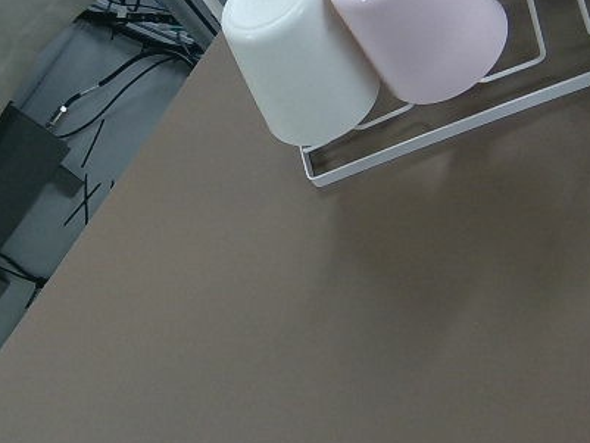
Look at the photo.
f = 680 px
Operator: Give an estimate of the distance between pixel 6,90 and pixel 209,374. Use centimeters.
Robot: roughly 81.9 centimeters
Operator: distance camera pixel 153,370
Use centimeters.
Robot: 49.0 centimeters or so.
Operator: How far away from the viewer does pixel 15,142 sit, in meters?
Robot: Pixel 15,142 sits about 1.378 meters away.
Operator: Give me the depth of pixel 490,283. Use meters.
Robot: About 0.420 meters from the camera.
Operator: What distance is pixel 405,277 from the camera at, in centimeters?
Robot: Pixel 405,277 sits about 44.2 centimeters away.
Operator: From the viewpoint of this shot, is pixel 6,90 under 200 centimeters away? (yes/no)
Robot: Yes.
